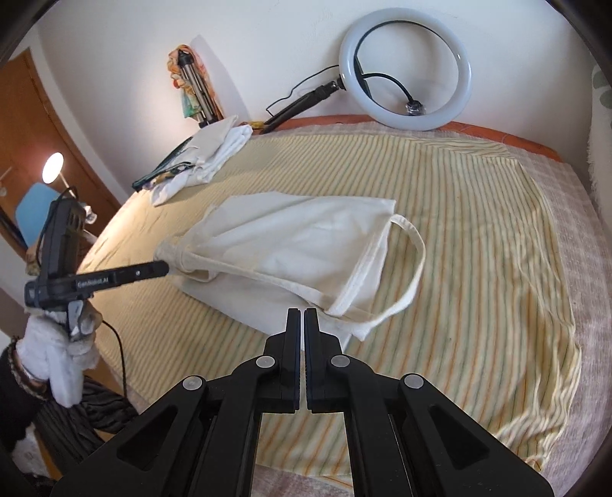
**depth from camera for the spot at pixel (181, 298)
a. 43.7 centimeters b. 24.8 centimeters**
b

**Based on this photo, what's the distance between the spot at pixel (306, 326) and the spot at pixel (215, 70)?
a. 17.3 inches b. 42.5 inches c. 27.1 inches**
c

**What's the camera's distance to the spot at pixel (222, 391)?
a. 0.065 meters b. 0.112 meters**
a

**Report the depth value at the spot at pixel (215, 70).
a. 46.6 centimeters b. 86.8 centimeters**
a

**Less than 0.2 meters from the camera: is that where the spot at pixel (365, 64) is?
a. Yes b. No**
b

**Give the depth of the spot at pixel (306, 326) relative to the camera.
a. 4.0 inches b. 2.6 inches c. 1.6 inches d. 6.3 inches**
a

